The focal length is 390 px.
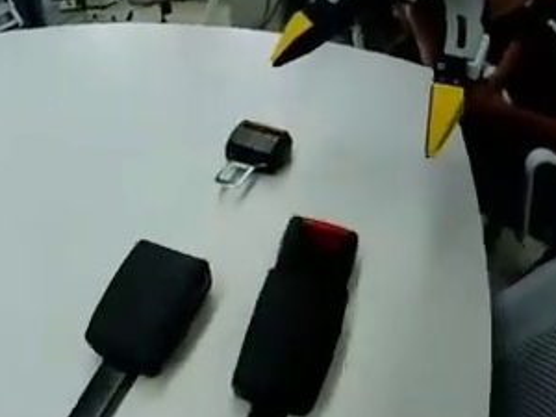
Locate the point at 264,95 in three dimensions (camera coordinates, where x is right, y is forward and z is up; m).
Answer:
(-0.012, 0.455, 0.134)

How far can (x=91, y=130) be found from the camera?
367 millimetres

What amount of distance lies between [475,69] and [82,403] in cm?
32.0

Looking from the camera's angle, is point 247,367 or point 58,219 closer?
point 247,367

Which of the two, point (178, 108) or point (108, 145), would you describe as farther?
point (178, 108)

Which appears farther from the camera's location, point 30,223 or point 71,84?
point 71,84

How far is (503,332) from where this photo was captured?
245 mm

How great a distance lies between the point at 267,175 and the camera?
1.105ft

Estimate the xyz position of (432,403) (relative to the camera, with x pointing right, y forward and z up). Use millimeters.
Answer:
(98, 200, -109)

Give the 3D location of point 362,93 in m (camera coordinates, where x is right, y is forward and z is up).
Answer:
(0.115, 0.495, 0.149)

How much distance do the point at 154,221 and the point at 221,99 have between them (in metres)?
0.21

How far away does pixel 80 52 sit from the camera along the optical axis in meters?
0.56

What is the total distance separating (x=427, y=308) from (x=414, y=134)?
24.1cm

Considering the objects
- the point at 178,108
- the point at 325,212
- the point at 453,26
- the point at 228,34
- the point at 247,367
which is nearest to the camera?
the point at 247,367

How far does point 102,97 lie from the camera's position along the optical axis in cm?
42.8

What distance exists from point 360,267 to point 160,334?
0.14 m

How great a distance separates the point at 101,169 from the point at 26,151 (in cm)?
9.8

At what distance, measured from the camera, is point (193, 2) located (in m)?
2.66

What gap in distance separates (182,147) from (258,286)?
169 millimetres

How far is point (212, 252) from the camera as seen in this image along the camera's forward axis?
263 mm

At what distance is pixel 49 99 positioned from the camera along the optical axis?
1.386ft

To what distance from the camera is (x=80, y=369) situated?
18.5 cm

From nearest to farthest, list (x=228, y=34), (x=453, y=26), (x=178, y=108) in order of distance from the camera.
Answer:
(x=453, y=26)
(x=178, y=108)
(x=228, y=34)
